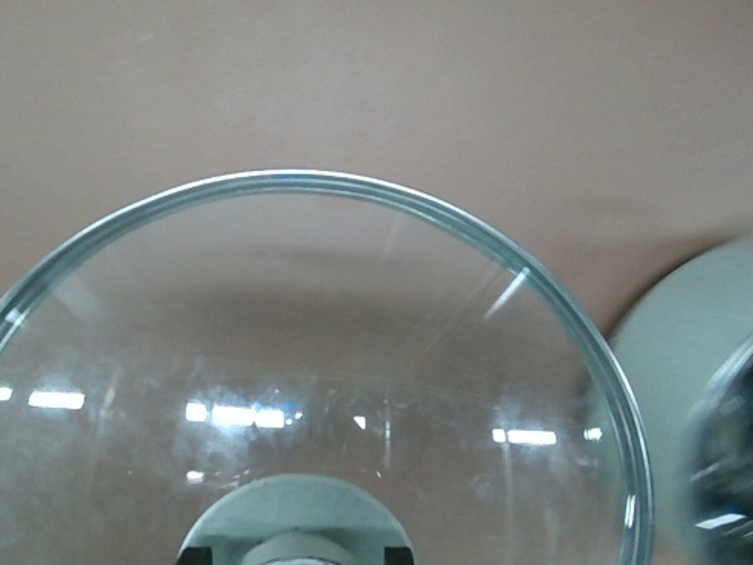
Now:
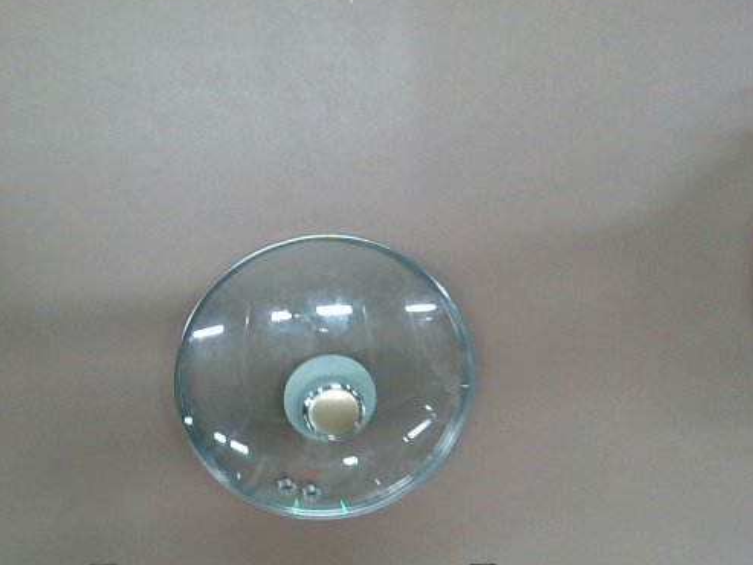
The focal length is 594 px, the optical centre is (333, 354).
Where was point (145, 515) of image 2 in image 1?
out of view
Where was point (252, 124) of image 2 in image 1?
[31, 150]
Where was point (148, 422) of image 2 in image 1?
out of view
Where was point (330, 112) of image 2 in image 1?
[115, 150]
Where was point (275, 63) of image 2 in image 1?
[60, 91]
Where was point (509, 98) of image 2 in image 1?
[311, 165]
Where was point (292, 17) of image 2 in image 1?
[81, 47]
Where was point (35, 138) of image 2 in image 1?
out of view
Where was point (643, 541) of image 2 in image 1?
out of view
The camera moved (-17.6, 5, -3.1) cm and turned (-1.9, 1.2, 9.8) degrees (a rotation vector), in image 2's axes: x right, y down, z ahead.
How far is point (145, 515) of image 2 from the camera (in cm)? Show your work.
In image 1: out of view, so can't triangulate
Depth ≈ 49.5 cm
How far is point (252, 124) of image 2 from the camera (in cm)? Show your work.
In image 1: (31, 150)
Lens distortion: small
With the camera's turn undone = (31, 150) rotated by (1.9, -1.2, -9.8) degrees = (-21, 182)
Shift in x = -21 - 252 = -273 px
Pixels from centre = -21 - 333 = -354 px
Depth = (focal length × move right - pixels from centre × move ahead) / shift = (594 × (-17.6) - (-354) × (-3.1)) / (-273) = (-10454.4 - 1097.4) / (-273) = -11551.8 / (-273) = 42.3 cm
